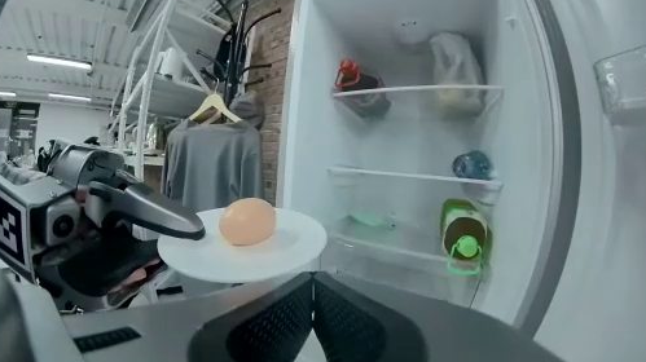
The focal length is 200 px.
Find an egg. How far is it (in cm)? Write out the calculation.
Position in the image: (249, 221)
Edges: (220, 221), (275, 221)
Apparent size = 275 - 220 = 55 px
Real size ≈ 4.9 cm
Distance = focal length × real size / apparent size = 200 × 4.9 / 55 = 17.8 cm
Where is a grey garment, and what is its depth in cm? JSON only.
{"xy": [214, 162], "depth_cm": 64.8}
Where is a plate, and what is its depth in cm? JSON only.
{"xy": [297, 242], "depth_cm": 18.0}
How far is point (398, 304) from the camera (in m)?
0.07
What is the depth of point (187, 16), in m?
0.83
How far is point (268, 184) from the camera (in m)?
1.18
